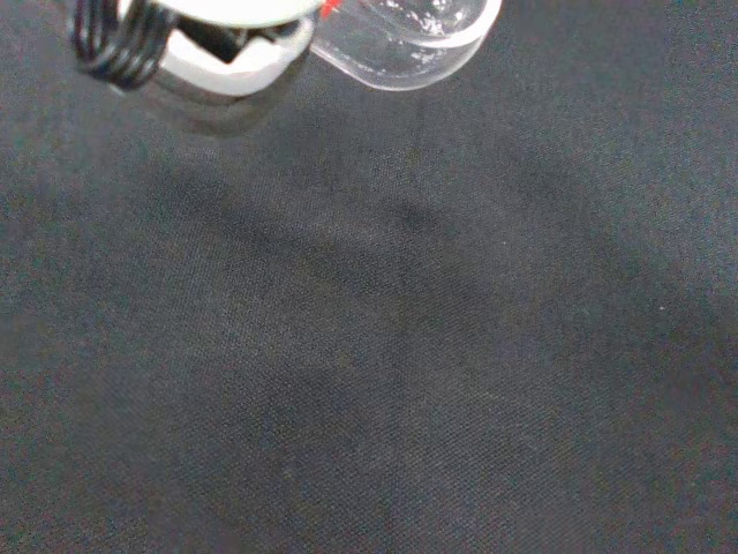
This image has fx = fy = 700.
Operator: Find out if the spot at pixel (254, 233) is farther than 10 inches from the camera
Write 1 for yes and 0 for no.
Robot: 0
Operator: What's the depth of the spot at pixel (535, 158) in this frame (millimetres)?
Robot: 199 millimetres
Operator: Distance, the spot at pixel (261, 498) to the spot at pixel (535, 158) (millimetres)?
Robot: 119 millimetres
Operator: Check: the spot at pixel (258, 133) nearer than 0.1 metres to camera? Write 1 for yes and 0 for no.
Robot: 0
